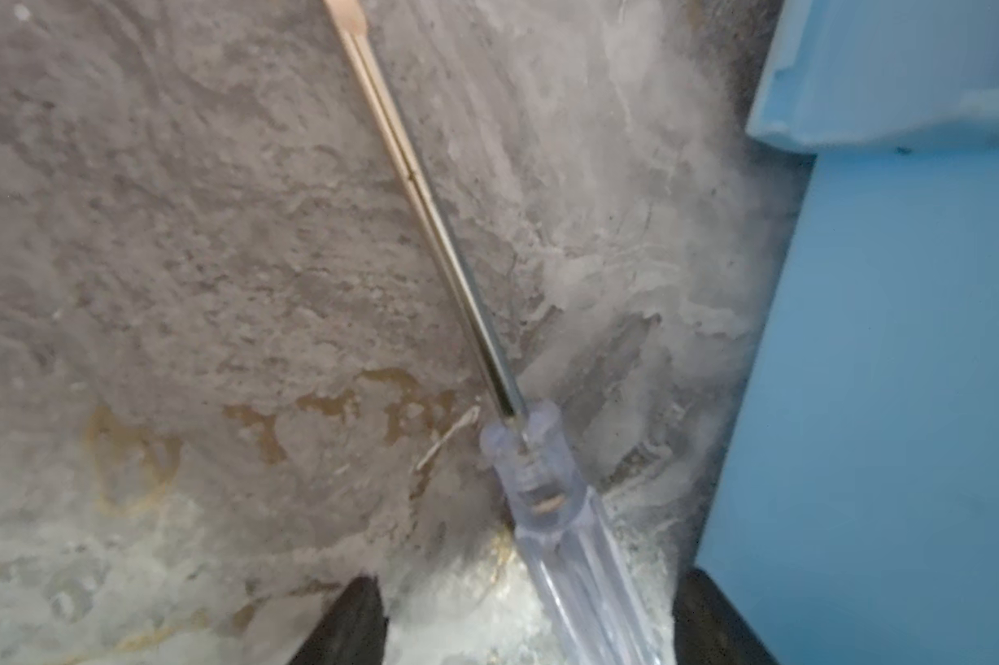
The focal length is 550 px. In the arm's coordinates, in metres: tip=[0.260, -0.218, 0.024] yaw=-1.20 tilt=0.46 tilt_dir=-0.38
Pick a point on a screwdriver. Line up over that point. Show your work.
Screwdriver: pixel (567, 547)
Where the gripper would land: (498, 561)
Error right in the image: about 0.012 m
Error up in the image: about 0.005 m
Image right, in the arm's axes = (cos(yaw), sin(yaw)) = (cos(-1.20), sin(-1.20)) = (0.362, -0.932)
Image up, in the arm's axes = (-sin(yaw), cos(yaw)) = (0.932, 0.362)
Move = error right * image right + error up * image up = 0.012 * (0.362, -0.932) + 0.005 * (0.932, 0.362) = (0.009, -0.009) m
New position = tip + move = (0.260, -0.218) + (0.009, -0.009) = (0.269, -0.227) m
Distance to move = sqrt(0.009^2 + (-0.009)^2) = 0.013 m
Lined up to begin with (within 0.02 m)? 0.013 < 0.02, so yes
